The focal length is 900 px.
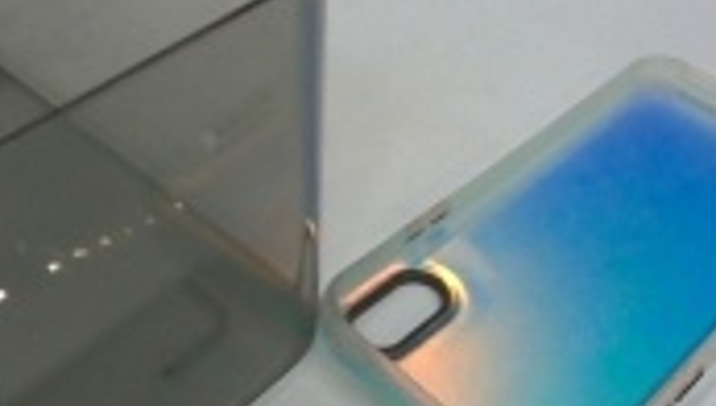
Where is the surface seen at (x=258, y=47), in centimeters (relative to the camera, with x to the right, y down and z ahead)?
(-1.5, -2.2, 13.4)

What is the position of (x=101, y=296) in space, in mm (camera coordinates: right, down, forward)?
(-40, 14, 137)

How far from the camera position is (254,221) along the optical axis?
160mm

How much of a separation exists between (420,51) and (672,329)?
4.87 inches

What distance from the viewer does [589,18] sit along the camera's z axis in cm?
30.7

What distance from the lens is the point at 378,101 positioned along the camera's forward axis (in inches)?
10.83

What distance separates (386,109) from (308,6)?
0.13 m

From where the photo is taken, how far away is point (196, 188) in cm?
14.2

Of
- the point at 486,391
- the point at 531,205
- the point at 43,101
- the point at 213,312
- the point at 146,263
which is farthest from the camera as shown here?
the point at 43,101

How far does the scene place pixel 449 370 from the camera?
20.4cm

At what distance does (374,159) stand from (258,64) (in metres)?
0.12

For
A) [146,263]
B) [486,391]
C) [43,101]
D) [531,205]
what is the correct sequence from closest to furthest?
1. [146,263]
2. [486,391]
3. [531,205]
4. [43,101]

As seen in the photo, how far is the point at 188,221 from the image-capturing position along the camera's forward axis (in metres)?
0.14

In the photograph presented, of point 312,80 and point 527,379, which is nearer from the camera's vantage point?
point 312,80

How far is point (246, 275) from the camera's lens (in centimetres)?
16.8

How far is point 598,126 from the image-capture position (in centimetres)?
26.6

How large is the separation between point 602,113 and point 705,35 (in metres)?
0.06

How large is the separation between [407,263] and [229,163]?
9.1 cm

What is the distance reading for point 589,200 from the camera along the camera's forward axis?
0.799 feet

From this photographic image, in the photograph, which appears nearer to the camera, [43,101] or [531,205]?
[531,205]

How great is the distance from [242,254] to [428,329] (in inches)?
2.58

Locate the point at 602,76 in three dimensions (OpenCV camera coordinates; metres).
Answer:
(0.076, -0.039, 0.286)
